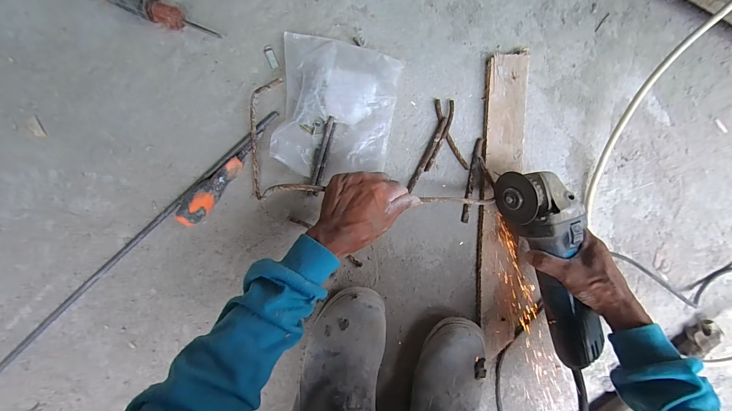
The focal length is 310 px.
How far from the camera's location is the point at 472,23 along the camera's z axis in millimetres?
471

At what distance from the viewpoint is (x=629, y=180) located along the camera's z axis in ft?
1.64

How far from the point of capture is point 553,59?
48.3 centimetres

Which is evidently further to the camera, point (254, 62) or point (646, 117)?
point (646, 117)

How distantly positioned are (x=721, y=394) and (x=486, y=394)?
403 mm

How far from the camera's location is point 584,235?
40.5 cm

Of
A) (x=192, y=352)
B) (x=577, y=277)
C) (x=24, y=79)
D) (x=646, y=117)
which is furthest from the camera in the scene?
(x=646, y=117)

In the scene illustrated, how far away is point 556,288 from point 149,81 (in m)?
0.62

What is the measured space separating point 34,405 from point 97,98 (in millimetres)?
433

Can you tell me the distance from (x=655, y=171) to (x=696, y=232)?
0.12 m

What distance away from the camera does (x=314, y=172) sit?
0.46m

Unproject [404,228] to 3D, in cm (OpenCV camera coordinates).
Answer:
(5.9, 3.5, 47.5)

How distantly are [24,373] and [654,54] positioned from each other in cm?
104.5

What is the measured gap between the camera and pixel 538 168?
0.49 metres

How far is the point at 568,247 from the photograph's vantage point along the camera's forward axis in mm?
397

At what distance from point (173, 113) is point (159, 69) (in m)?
0.06

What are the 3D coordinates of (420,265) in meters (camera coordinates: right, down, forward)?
(0.084, 0.093, 0.480)

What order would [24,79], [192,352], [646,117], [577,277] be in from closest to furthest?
1. [192,352]
2. [577,277]
3. [24,79]
4. [646,117]

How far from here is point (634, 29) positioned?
0.49m

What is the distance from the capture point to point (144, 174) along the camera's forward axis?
0.44 metres

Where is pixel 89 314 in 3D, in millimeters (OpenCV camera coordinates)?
(-389, 153, 438)

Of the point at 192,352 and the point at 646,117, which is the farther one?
the point at 646,117

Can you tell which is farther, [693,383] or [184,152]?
[184,152]
